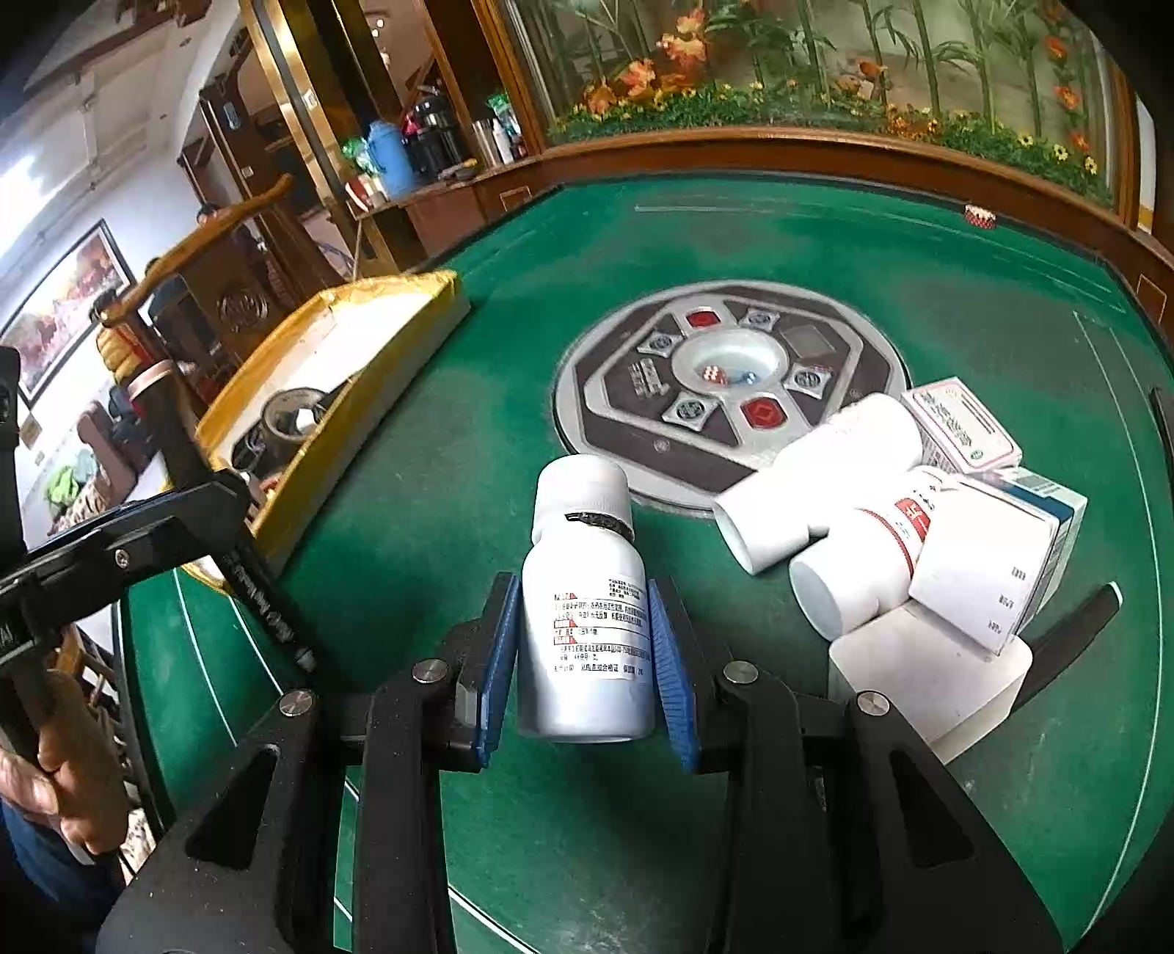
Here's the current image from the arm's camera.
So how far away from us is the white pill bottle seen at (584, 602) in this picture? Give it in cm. It's about 10.1 centimeters away.
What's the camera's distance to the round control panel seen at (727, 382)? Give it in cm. 22.0 centimeters, roughly.
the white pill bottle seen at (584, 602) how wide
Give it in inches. I'd say 1.2 inches.
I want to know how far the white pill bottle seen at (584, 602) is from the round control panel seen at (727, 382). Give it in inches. About 6.3 inches.
